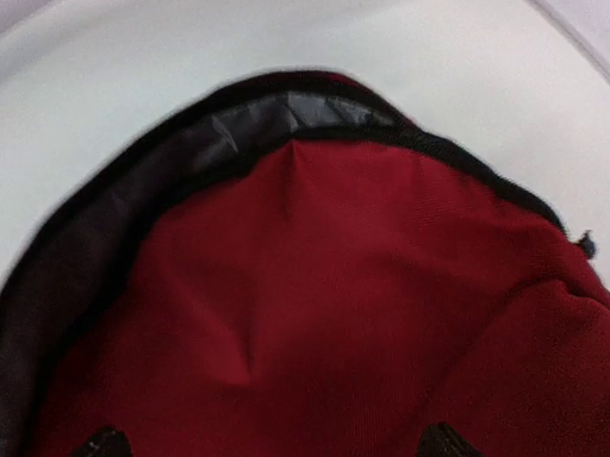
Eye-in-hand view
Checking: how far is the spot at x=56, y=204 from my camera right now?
About 0.268 m
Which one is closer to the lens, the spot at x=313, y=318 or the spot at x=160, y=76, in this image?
The spot at x=313, y=318
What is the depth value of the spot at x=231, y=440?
About 0.182 m
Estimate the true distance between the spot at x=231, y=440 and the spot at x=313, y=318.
About 0.075 m
